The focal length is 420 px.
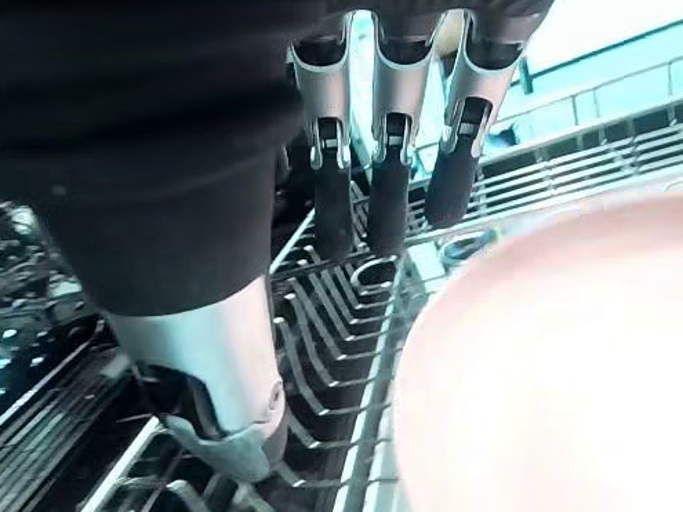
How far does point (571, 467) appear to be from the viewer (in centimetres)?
13.4

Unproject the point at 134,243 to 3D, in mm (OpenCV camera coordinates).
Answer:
(-33, -2, 69)

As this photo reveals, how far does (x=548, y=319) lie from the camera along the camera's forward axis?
0.169 meters

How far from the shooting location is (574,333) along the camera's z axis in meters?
0.165

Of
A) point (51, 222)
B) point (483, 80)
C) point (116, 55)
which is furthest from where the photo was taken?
point (483, 80)

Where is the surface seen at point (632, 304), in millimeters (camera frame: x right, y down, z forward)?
(118, 20, 165)

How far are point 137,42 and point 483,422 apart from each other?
0.488ft

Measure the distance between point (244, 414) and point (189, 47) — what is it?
7.8 centimetres

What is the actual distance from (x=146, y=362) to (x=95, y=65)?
63 millimetres

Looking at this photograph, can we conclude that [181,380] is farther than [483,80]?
No

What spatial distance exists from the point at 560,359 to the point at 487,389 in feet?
0.113

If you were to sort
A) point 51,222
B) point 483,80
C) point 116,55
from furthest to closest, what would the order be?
point 483,80 → point 51,222 → point 116,55

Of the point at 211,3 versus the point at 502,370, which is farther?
the point at 502,370

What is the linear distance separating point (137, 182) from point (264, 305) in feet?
0.148

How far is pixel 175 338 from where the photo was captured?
0.083 meters

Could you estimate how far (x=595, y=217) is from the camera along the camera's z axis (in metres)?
0.172

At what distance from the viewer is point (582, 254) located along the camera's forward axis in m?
0.173

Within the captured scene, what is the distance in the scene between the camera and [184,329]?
82 mm

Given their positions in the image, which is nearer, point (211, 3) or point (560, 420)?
point (211, 3)

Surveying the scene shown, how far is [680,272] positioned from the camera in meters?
0.164

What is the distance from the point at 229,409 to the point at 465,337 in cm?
10.1

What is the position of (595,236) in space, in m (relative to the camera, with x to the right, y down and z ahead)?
(0.105, -0.008, 0.173)

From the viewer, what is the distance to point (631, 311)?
0.165 m
